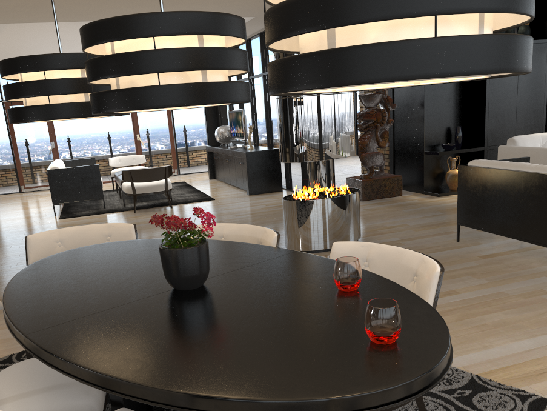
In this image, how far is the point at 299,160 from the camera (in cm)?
508

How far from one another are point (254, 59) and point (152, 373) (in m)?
9.76

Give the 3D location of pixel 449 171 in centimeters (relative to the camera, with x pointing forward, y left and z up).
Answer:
(797, -257, 49)

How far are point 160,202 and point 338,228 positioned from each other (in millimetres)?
4662

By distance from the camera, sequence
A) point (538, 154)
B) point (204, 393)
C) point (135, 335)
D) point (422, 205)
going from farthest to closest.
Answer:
point (422, 205), point (538, 154), point (135, 335), point (204, 393)

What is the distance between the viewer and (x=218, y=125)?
13421 millimetres

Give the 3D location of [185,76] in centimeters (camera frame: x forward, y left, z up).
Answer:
(167, 27, 39)

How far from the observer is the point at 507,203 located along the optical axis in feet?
15.2

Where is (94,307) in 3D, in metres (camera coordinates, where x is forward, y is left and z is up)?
(1.84, 0.63, -0.35)

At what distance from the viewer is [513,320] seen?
333cm

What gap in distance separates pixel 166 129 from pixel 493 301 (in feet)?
34.8

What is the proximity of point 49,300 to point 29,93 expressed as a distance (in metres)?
0.89

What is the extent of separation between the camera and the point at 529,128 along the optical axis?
8.14 meters

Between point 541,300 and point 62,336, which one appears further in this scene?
point 541,300

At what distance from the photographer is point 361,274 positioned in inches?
78.2

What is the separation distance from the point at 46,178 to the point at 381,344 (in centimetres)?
1230

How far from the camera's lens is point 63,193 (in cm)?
863

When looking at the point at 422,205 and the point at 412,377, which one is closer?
the point at 412,377

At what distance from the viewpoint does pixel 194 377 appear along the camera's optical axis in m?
1.28

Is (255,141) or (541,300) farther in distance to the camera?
(255,141)

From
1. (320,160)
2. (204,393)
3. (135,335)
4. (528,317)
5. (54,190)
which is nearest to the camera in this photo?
(204,393)

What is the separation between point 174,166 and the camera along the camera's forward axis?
13.3 metres

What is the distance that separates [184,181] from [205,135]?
2.12m
